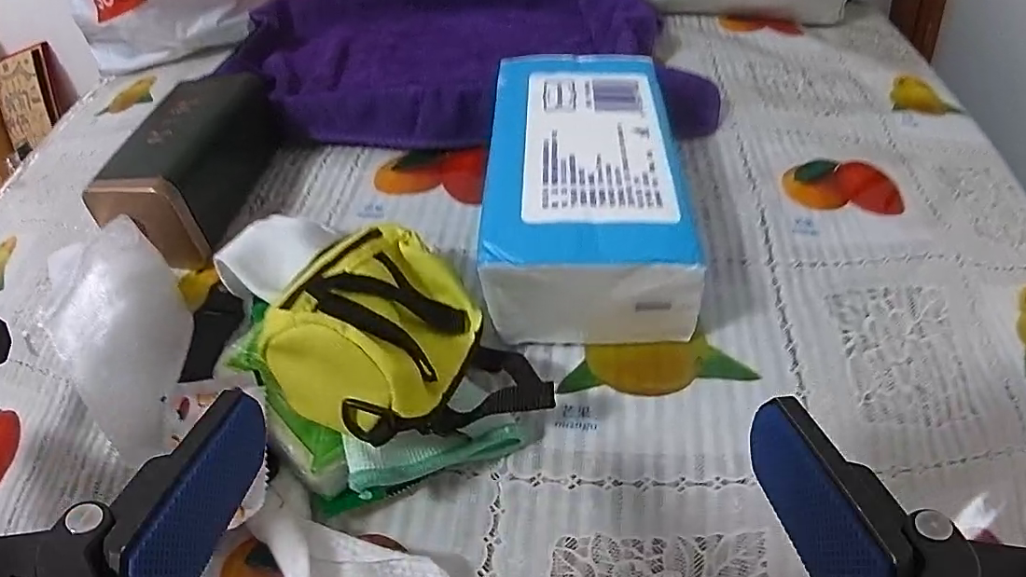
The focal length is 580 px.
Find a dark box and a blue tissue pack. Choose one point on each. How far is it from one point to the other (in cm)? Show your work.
Dark box: pixel (187, 169), depth ≈ 28.4 cm
Blue tissue pack: pixel (587, 249), depth ≈ 21.5 cm
Offset across the image ≈ 21.3 cm
Depth offset = 28.4 − 21.5 = 6.9 cm
Total distance = √(offset across the image² + depth offset²) = √(21.3² + 6.9²) = 22.4 cm
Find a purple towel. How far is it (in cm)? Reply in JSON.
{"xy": [400, 63], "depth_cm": 44.9}
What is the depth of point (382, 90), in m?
0.350
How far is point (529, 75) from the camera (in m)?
0.305
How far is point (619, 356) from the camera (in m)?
0.245
